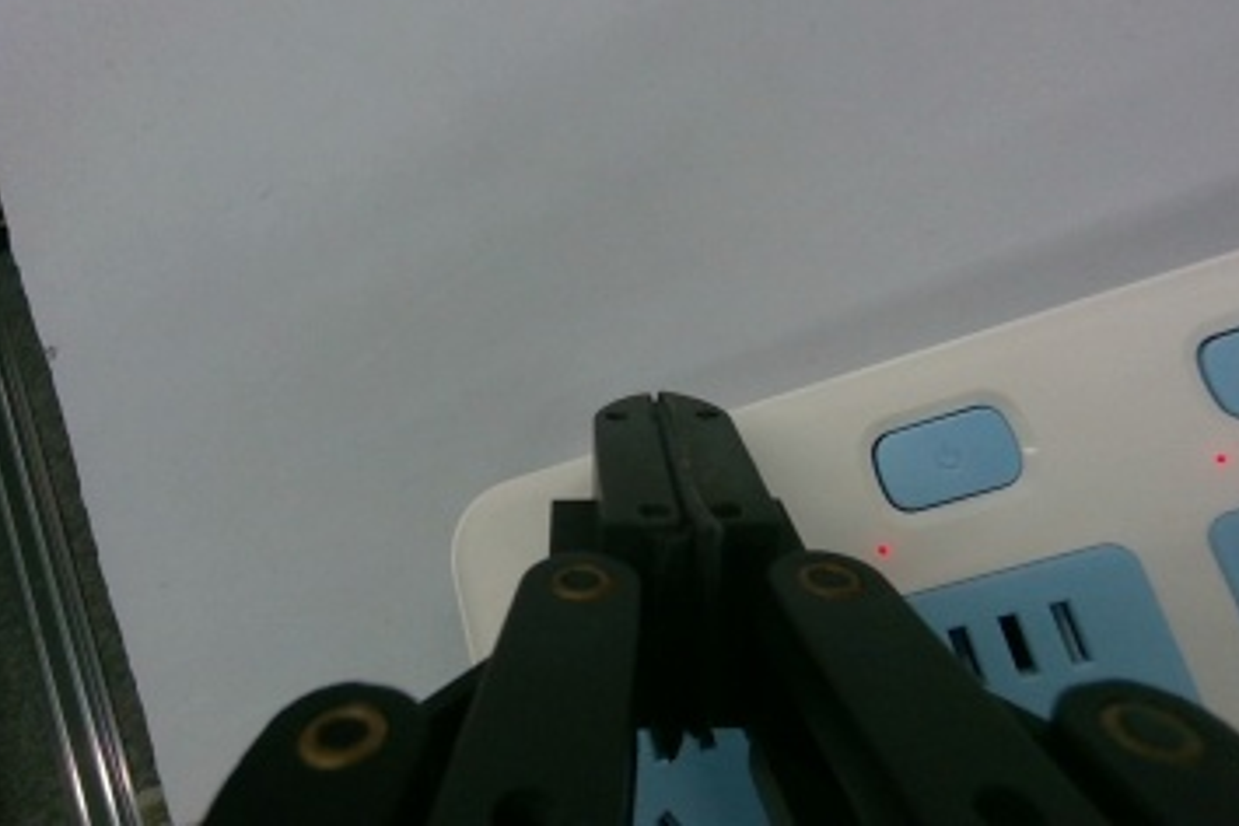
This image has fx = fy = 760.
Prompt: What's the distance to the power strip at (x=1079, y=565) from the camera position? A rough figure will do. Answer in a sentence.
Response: The distance from the camera to the power strip at (x=1079, y=565) is 4 in.

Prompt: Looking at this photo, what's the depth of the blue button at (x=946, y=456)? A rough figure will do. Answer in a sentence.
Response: The blue button at (x=946, y=456) sits 4 in from the camera.

